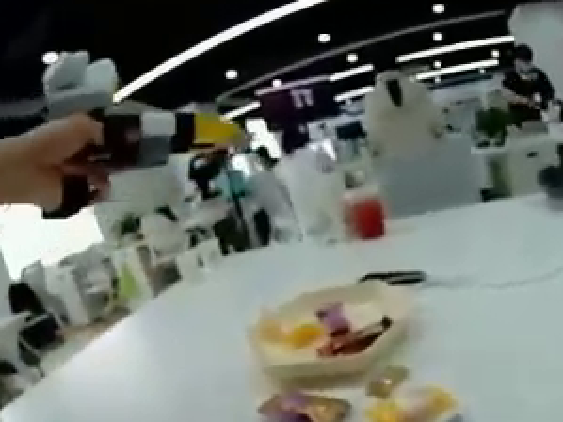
> Judging by depth only, is the basket at (328, 338) nearer to the viewer than the surface at (151, 338)?
Yes
> Which object lies further away from the lens, the surface at (177, 345) or the surface at (125, 149)?
Given the surface at (177, 345) and the surface at (125, 149), the farther one from the lens is the surface at (177, 345).
> Checking: how far is the surface at (208, 59) from my camera right now?
Along the camera's viewing axis, the surface at (208, 59) is 209.4 inches out.
> Can you tell how far the surface at (466, 364) is from the camera?
The surface at (466, 364) sits 13.1 inches from the camera.
> How far does the surface at (170, 76) lie from the point of view of this shot?
The surface at (170, 76) lies at roughly 212.3 inches from the camera.
> Camera distance of the surface at (386, 106)?
From the viewpoint of this photo, the surface at (386, 106) is 94.2 inches away.
